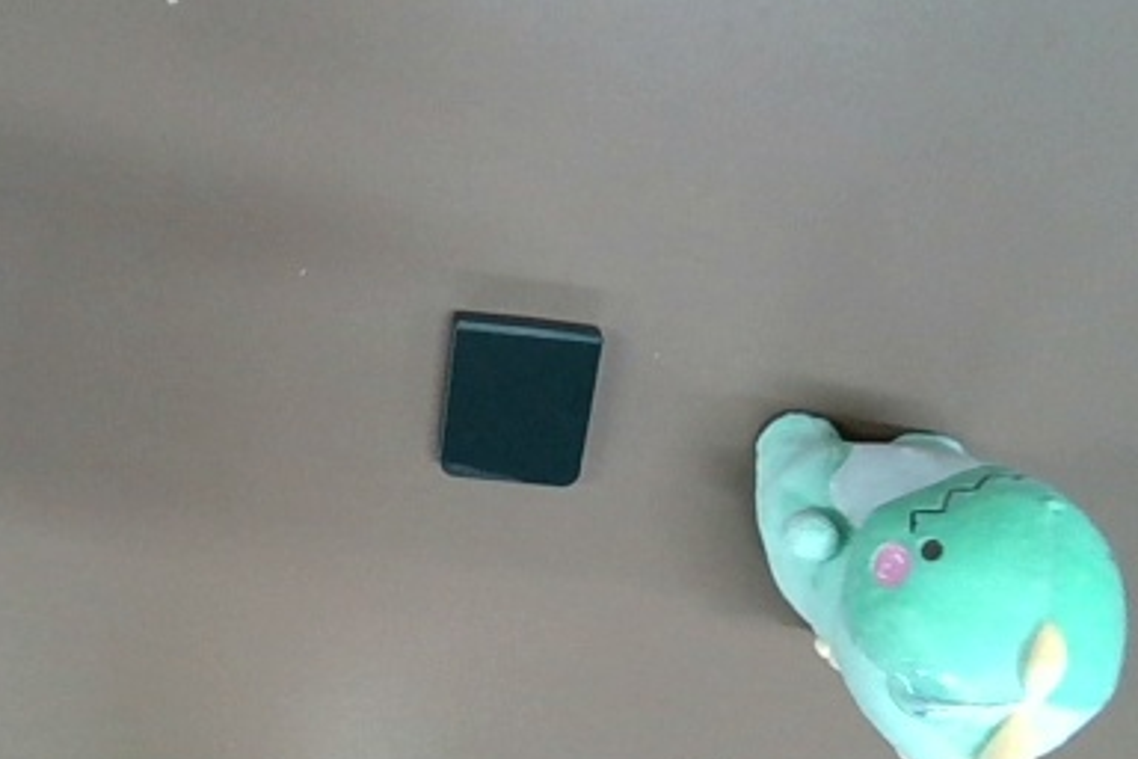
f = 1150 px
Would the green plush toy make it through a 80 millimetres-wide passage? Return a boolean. False
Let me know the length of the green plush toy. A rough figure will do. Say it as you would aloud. One hundred eighty-three millimetres
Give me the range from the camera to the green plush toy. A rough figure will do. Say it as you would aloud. Four hundred twenty millimetres
